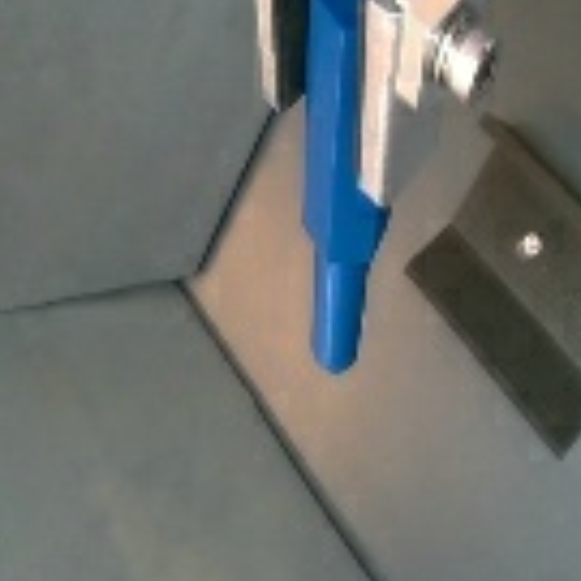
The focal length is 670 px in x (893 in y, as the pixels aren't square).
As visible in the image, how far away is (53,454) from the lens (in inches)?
19.59

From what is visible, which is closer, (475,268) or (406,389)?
(475,268)

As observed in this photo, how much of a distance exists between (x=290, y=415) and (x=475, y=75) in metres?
0.407

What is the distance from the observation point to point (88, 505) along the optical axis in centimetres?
48.2

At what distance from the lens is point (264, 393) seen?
0.513 meters

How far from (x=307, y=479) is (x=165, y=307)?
0.155 metres

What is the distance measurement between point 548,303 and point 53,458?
35.1 cm

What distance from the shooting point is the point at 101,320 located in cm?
54.0

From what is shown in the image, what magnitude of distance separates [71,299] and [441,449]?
12.03 inches

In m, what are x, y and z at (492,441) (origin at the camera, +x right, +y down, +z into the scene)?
(0.125, 0.070, 0.415)

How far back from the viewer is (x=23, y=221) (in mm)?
517

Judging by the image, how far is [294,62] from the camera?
0.452 feet

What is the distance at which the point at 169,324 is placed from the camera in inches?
21.26

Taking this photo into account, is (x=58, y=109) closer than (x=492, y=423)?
No

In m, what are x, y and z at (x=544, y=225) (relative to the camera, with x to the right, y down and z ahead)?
(0.148, -0.028, 0.387)

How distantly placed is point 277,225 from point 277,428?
11.3 centimetres

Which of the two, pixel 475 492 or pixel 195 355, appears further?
pixel 195 355

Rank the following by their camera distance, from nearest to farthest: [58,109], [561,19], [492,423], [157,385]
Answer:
[561,19] → [492,423] → [58,109] → [157,385]

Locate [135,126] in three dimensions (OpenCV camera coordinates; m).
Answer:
(-0.113, -0.090, 0.493)

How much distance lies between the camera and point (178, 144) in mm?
499

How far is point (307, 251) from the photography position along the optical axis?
48.7 cm

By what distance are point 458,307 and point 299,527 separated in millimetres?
170

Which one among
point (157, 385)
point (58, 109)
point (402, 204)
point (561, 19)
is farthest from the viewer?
point (157, 385)
